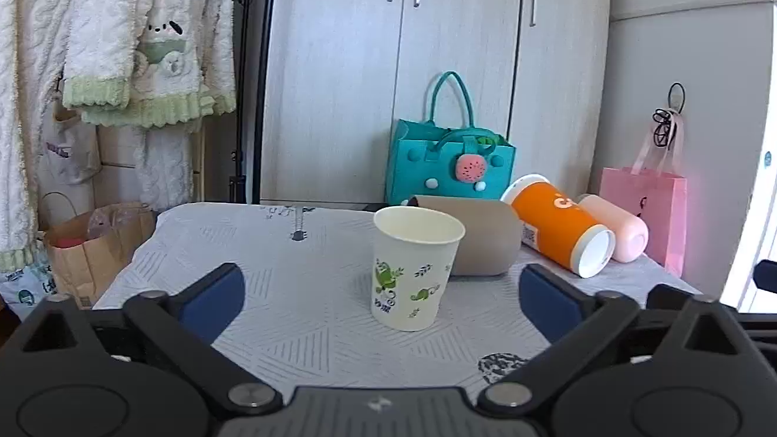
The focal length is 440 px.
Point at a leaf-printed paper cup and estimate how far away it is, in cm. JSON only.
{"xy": [408, 305], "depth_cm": 30.2}
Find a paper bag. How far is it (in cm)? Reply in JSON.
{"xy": [85, 270], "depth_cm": 81.8}
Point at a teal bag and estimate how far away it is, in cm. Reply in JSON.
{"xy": [425, 164], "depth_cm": 98.6}
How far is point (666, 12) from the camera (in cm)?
97.8
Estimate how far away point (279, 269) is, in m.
0.38
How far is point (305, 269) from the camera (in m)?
0.39
